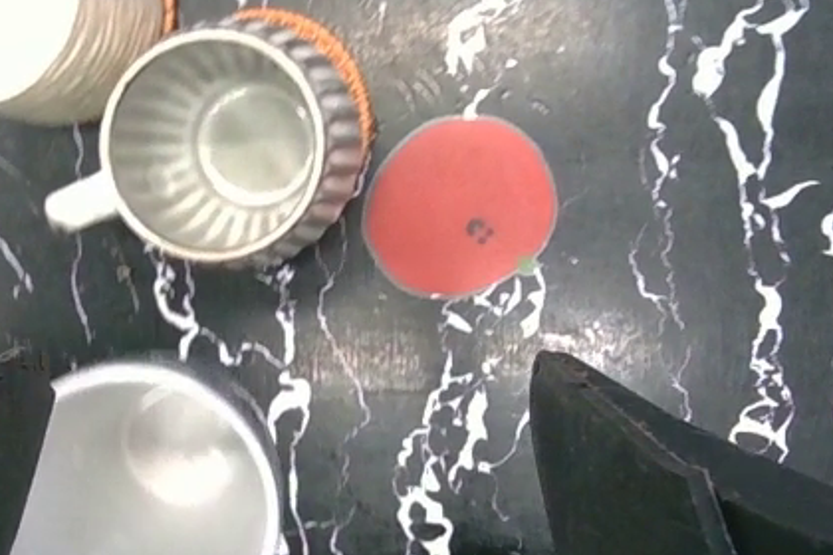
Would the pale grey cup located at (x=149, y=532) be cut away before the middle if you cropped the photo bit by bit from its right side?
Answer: No.
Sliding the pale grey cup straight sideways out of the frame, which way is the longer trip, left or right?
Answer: Right.
